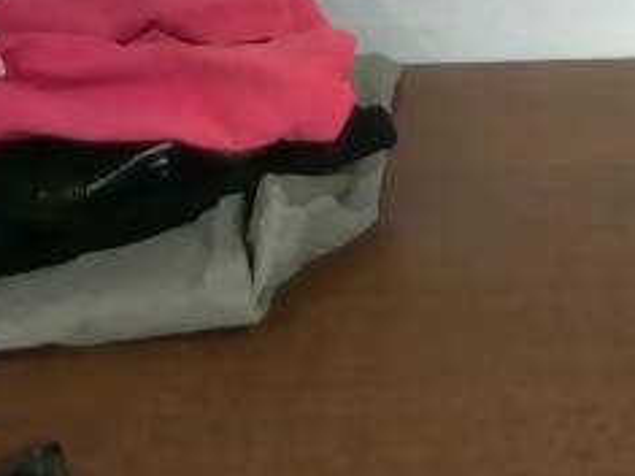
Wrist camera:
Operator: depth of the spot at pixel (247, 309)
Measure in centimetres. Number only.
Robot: 38.1
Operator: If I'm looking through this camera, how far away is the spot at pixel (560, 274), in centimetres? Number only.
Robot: 39.6
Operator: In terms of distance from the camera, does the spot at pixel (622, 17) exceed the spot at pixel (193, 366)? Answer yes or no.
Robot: yes
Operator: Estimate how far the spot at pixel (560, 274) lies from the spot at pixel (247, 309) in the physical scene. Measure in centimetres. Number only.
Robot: 14.0
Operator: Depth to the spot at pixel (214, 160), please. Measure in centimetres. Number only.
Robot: 41.6
